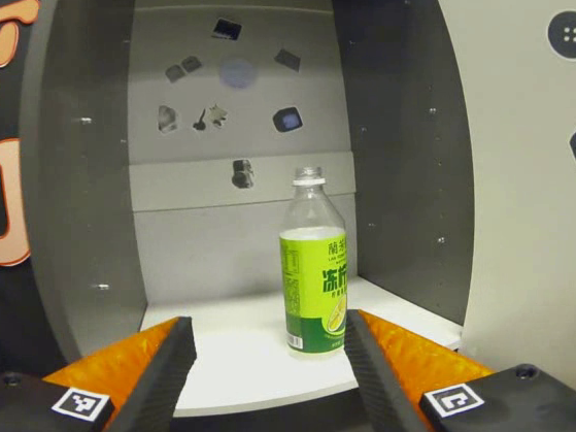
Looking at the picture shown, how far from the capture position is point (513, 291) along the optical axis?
9.21 inches

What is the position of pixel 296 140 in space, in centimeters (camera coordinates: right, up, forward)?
(1.4, 13.4, 50.6)

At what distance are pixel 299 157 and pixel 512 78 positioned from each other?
34.9 centimetres

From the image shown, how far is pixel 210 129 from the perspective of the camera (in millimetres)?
468

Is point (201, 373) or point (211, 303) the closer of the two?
point (201, 373)

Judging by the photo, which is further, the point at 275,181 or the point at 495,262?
the point at 275,181

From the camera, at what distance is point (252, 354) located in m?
0.329

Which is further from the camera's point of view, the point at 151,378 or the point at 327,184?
the point at 327,184

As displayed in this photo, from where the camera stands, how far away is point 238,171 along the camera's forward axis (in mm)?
482

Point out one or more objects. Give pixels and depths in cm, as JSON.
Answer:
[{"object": "white shelf", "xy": [238, 373], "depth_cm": 29.0}, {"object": "bottle", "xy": [314, 269], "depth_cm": 29.0}, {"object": "cabinet door", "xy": [537, 135], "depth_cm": 19.3}]

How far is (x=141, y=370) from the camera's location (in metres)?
0.104

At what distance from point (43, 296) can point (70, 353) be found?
0.178ft

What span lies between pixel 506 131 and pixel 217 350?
14.79 inches

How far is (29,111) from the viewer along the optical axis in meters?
0.156

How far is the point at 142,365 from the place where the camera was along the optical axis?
0.107 metres

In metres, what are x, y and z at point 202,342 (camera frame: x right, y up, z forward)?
(-0.097, -0.174, 0.357)

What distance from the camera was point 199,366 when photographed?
302 mm

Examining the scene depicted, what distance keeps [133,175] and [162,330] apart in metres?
0.365
